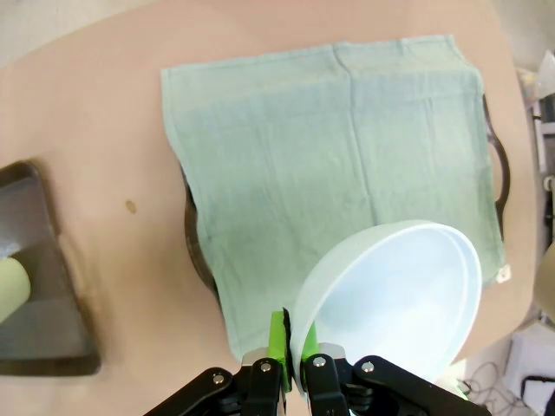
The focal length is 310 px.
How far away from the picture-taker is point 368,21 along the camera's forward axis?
1.164 feet

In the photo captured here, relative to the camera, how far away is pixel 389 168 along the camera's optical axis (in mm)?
359

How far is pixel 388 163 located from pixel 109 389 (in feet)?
1.563

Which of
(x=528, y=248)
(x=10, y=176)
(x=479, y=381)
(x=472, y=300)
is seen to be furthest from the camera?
(x=479, y=381)

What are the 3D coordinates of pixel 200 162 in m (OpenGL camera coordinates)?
(-0.076, 0.055, -0.325)

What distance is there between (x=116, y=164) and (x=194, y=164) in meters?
0.090

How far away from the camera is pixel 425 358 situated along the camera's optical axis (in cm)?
16.8

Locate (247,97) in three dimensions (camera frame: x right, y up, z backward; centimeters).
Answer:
(-2.6, 12.5, -31.8)

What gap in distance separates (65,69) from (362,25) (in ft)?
1.239

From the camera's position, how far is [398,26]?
14.26 inches

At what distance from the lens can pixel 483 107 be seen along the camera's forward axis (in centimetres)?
36.7

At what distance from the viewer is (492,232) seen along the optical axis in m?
0.386

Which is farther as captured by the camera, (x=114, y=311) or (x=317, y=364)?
(x=114, y=311)

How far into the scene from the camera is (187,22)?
0.309 metres

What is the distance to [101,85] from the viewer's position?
0.978ft

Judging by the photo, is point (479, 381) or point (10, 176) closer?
point (10, 176)

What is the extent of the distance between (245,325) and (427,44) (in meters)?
0.449

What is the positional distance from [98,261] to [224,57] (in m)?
0.276

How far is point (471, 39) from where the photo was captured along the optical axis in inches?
14.32

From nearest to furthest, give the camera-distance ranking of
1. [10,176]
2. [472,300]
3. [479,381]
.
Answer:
[472,300] → [10,176] → [479,381]

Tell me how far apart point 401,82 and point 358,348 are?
334mm

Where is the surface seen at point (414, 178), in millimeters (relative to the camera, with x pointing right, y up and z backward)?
(177, 44, -361)
